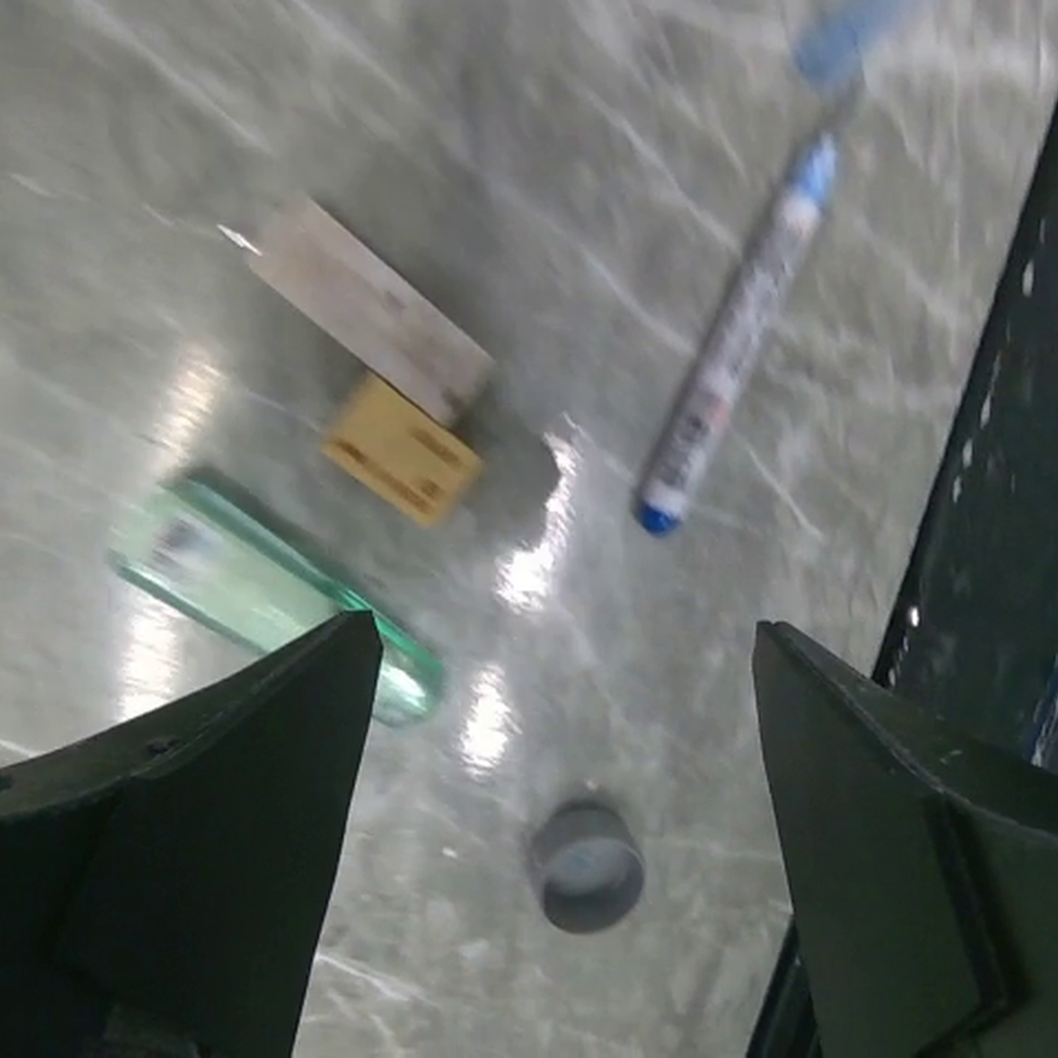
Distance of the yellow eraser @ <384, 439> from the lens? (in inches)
7.9 inches
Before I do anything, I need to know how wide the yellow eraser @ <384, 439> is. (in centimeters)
2.1 centimeters
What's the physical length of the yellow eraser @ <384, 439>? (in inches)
1.3 inches
